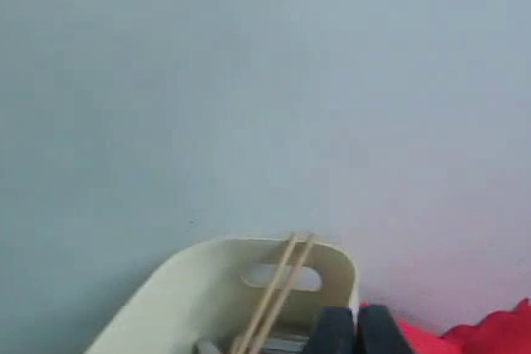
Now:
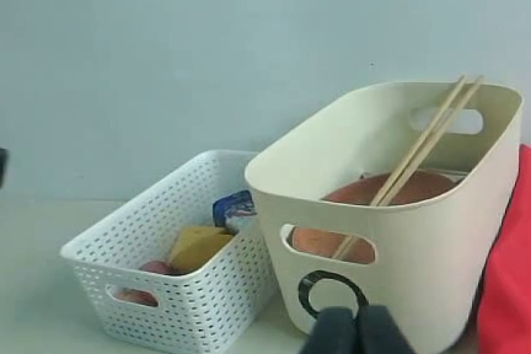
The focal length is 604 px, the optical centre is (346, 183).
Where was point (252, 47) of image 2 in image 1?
[49, 211]
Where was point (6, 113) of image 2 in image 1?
out of view
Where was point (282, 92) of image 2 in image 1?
[93, 255]
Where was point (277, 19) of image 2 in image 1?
[74, 182]
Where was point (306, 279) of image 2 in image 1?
out of view
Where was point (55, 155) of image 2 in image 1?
out of view
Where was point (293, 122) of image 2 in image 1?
[112, 283]
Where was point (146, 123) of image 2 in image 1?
out of view
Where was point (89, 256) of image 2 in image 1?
out of view
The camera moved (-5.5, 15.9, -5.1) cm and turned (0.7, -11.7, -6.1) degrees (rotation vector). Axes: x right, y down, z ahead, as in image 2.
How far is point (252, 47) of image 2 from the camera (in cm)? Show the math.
In image 1: (49, 211)
Lens distortion: small
With the camera's turn undone = (49, 211) rotated by (-0.7, 11.7, 6.1) degrees = (188, 193)
Disparity in y = 193 - 47 = 146 px
Pixels from centre = 193 - 183 = 10 px
Depth = (focal length * move down - pixels from centre * move ahead) / disparity = (604 * 15.9 - 10 * (-5.1)) / 146 = (9603.6 - (-51)) / 146 = 9654.6 / 146 = 66.1 cm
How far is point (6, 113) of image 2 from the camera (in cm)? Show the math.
In image 1: out of view, so can't triangulate
Depth by eye ~ 82.3 cm
